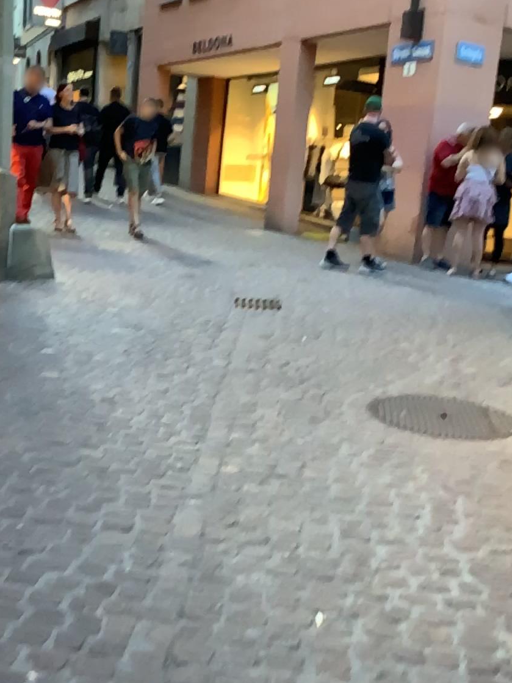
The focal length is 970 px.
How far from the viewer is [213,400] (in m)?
4.60

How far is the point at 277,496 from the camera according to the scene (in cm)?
348

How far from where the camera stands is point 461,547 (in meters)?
3.16

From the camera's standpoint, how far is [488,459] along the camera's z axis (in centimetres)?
412

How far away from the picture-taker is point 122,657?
2314 mm

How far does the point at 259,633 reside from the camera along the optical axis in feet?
8.14

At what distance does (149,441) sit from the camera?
3935mm

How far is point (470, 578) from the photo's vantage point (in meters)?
2.91

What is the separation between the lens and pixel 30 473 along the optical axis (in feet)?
11.3
